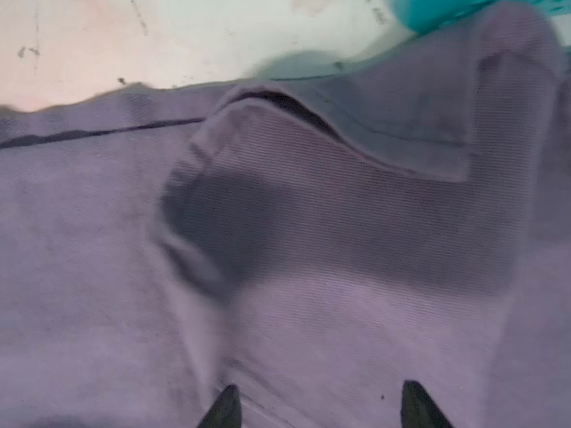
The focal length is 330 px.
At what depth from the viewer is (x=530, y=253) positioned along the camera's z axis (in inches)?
6.39

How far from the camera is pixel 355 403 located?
0.165m

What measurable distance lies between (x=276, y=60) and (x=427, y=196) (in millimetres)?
97

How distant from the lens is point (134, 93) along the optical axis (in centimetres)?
16.6

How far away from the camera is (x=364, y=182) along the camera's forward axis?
151mm

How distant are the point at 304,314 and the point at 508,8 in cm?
15.3

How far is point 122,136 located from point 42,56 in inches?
2.05

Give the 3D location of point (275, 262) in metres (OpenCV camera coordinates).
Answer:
(-0.004, 0.021, 0.156)

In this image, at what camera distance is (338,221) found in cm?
15.4

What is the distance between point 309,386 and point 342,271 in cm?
5.9

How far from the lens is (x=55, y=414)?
16.6 centimetres

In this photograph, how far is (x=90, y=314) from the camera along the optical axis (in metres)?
0.165

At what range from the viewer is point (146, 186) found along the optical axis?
16.5 cm

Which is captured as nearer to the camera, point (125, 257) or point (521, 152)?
point (521, 152)

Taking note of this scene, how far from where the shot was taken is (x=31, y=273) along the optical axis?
16.6 centimetres

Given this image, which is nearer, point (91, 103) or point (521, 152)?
point (521, 152)

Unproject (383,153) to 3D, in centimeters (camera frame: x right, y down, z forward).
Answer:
(4.3, -2.4, 13.6)

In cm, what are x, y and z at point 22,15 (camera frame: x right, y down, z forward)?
(-12.5, -8.9, 16.7)

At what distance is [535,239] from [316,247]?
0.386ft

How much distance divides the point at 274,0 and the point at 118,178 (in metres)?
0.113

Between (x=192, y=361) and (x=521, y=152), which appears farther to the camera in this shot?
(x=192, y=361)
